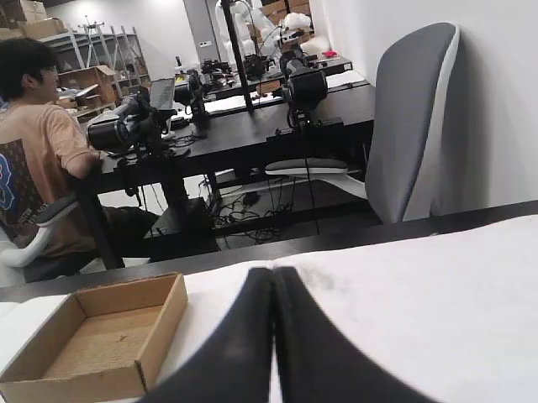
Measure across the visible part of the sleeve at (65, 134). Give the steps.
Real size ≈ 11.4 cm
Edge pixels: (49, 143), (79, 127)
Size in the image = √((79 − 49)² + (143 − 127)²) = 34 px
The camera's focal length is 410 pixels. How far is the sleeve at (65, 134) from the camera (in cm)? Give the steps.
Depth = focal length × real size ÷ size in the image = 410 × 11.4 ÷ 34 = 137.5 cm
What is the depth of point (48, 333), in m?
0.485
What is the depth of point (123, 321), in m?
0.524
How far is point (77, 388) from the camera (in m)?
0.394
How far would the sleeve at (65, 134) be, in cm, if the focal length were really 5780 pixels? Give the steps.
Depth = focal length × real size ÷ size in the image = 5780 × 11.4 ÷ 34 = 1938.0 cm
